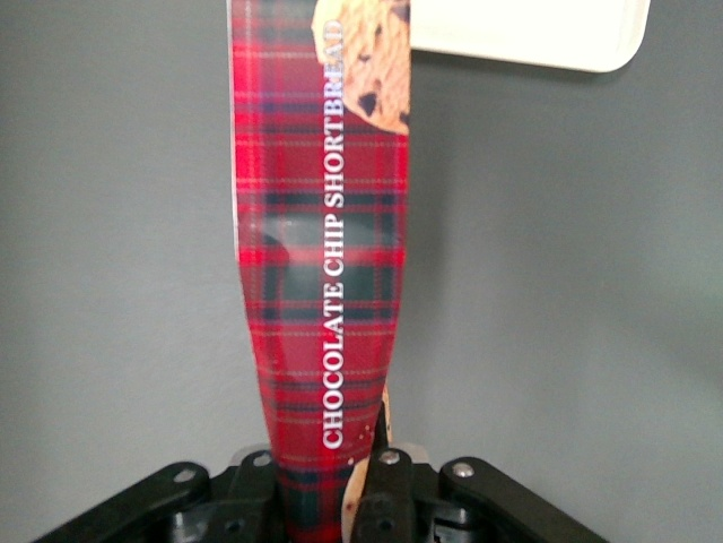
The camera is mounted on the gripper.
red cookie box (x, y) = (322, 260)
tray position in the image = (531, 34)
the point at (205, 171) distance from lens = 36 cm
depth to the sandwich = Not in the image
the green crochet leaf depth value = No green crochet leaf visible
